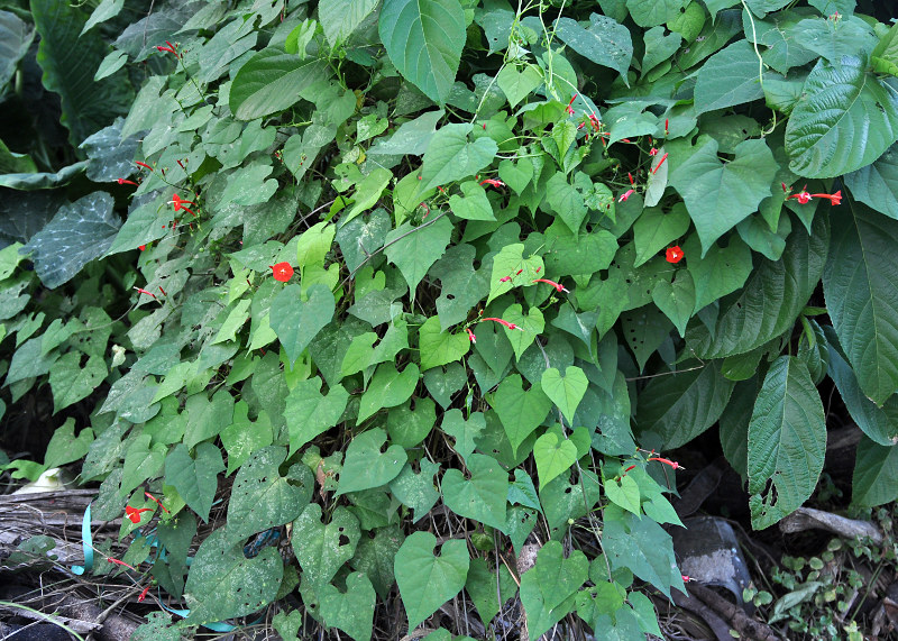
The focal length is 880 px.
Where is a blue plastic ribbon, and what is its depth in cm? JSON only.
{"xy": [85, 543], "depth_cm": 100.8}
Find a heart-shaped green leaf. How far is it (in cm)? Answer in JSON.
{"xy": [429, 574], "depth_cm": 81.5}
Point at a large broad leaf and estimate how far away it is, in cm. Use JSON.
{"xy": [785, 441], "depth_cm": 89.7}
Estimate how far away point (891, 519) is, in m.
1.185
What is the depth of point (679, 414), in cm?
100.2
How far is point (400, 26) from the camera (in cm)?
86.1
